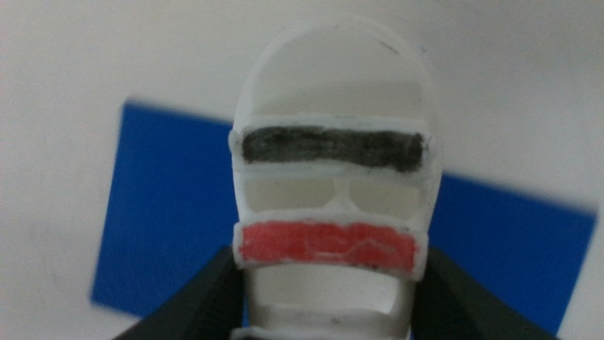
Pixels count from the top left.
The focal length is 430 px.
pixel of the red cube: red cube not visible
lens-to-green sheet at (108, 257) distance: not visible
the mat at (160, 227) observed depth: 7.6 inches
